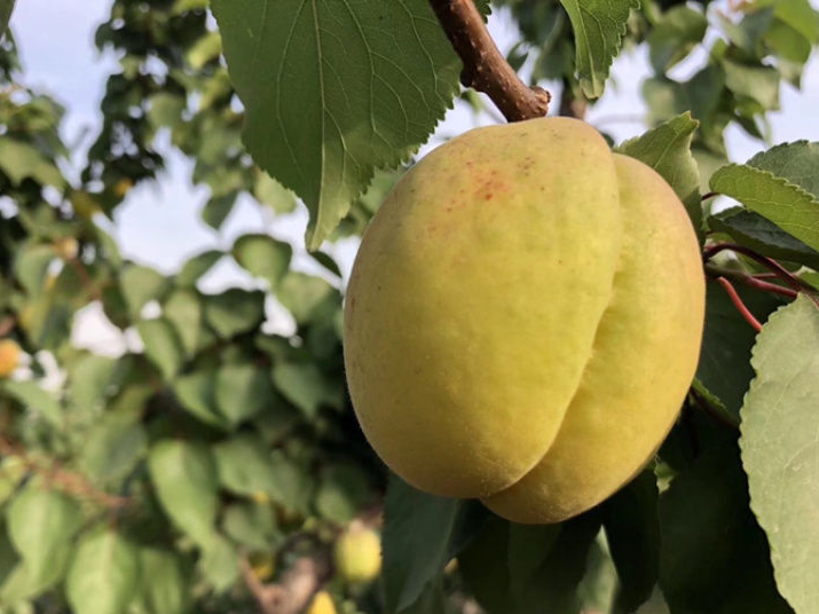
For the small yellow fruit located at (524, 320), the width is 5 cm.
The nearer to the camera, of the reddish twig located at (760, 260) and the small yellow fruit located at (524, 320), is the small yellow fruit.
